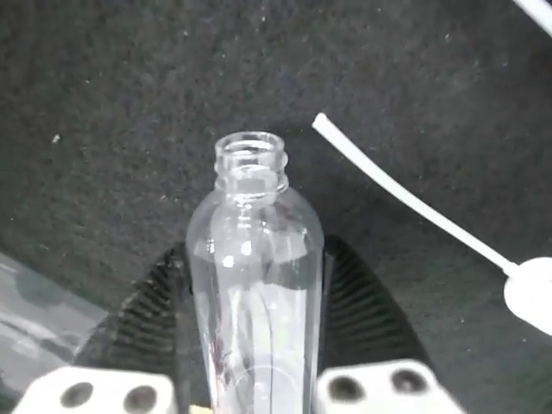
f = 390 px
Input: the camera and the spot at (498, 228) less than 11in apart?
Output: yes
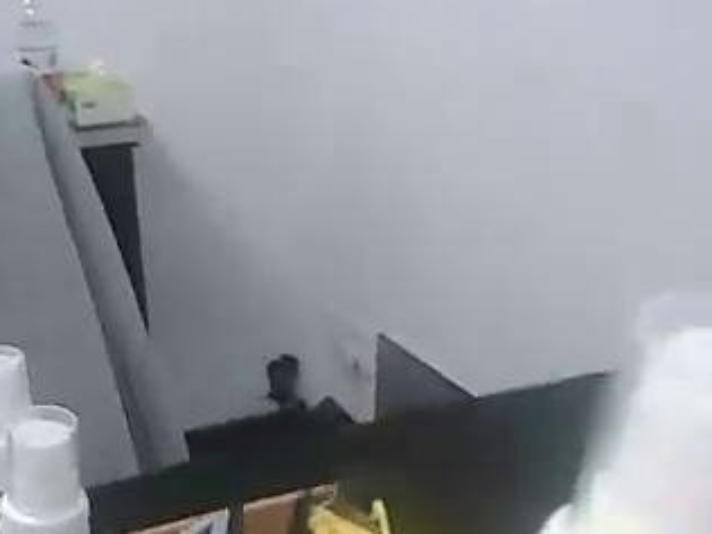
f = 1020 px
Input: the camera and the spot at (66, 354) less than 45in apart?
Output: yes
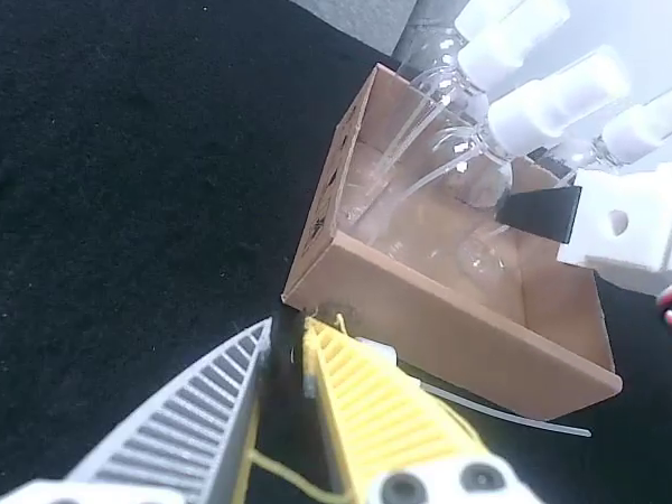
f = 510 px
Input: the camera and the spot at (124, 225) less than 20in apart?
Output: yes
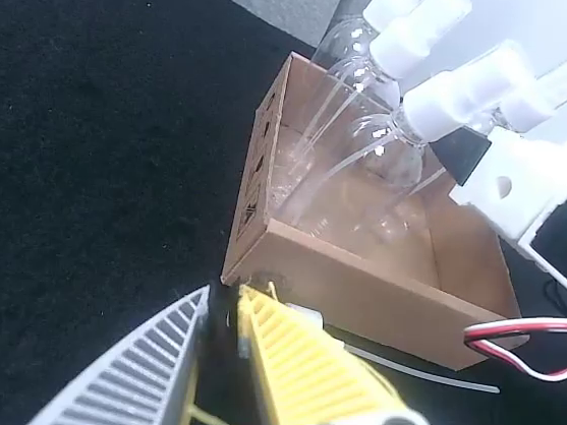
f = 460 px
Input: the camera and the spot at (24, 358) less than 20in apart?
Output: yes
